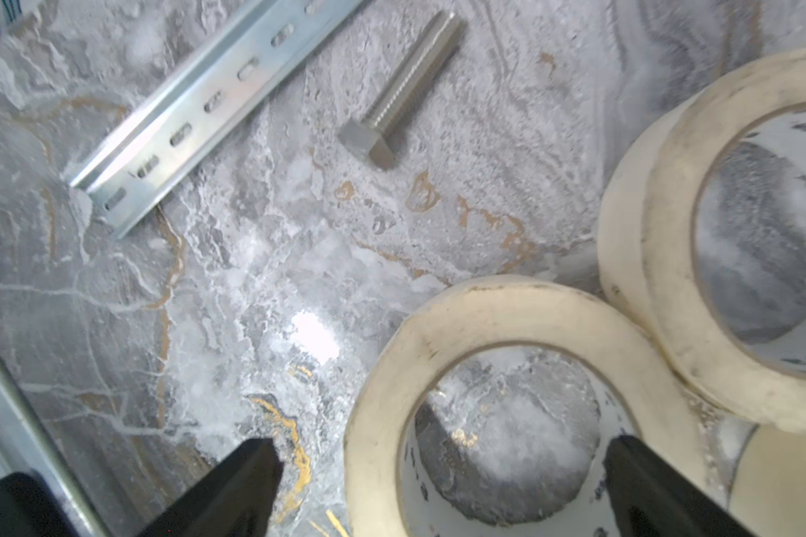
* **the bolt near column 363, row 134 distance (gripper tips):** 10 cm
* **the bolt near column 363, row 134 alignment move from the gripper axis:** left 3 cm; up 6 cm
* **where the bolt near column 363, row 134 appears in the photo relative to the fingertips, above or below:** above
